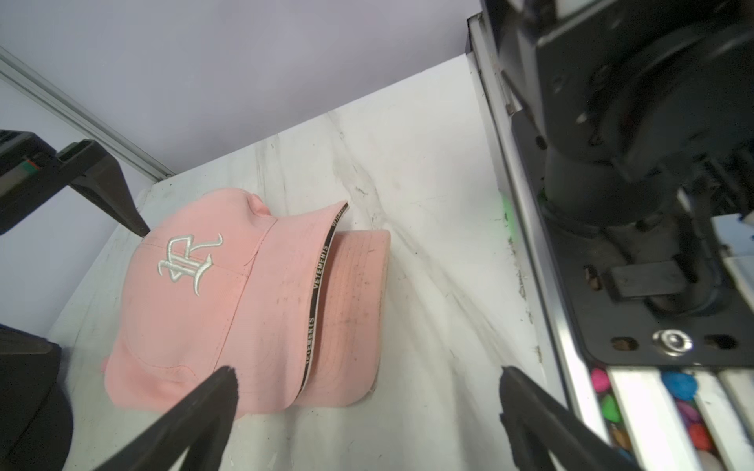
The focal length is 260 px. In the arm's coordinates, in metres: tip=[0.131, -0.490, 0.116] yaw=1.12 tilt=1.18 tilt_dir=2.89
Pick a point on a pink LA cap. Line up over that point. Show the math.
Pink LA cap: at (255, 291)
Where the gripper would land: (440, 411)
Error right in the image ~ -0.120 m
Error up in the image ~ 0.075 m
Image right, in the arm's axes = (cos(yaw), sin(yaw)) = (cos(1.12), sin(1.12)) = (0.436, 0.900)
Image up, in the arm's axes = (-sin(yaw), cos(yaw)) = (-0.900, 0.436)
Move = error right * image right + error up * image up = -0.120 * (0.436, 0.900) + 0.075 * (-0.900, 0.436) = (-0.120, -0.075) m
Target = tip + move = (0.131, -0.490) + (-0.120, -0.075) = (0.011, -0.565) m
Length of the move = sqrt((-0.120)**2 + (-0.075)**2) = 0.142 m
Lined up before the move (within 0.02 m)? 0.142 >= 0.02, so no
